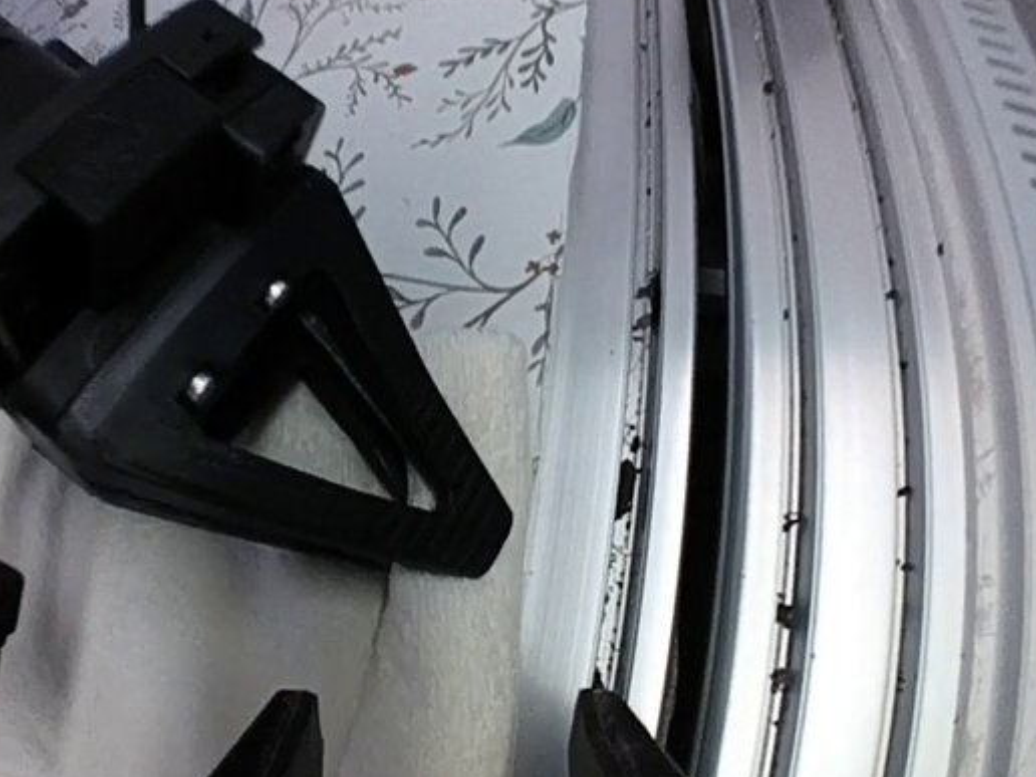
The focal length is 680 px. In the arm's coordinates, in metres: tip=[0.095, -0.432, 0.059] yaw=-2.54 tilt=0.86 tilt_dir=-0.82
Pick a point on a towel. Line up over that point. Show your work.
Towel: at (161, 631)
Spot straight below the gripper: (479, 704)
Offset right in the image: about -0.077 m
Offset up in the image: about 0.013 m
Image right, in the arm's axes = (cos(yaw), sin(yaw)) = (cos(-2.54), sin(-2.54)) = (-0.824, -0.566)
Image up, in the arm's axes = (-sin(yaw), cos(yaw)) = (0.566, -0.824)
Move = offset right * image right + offset up * image up = -0.077 * (-0.824, -0.566) + 0.013 * (0.566, -0.824) = (0.071, 0.033) m
New position = tip + move = (0.095, -0.432) + (0.071, 0.033) = (0.166, -0.399) m
Distance to move = sqrt(0.071^2 + 0.033^2) = 0.078 m
Lined up before the move (within 0.02 m)? 0.078 >= 0.02, so no
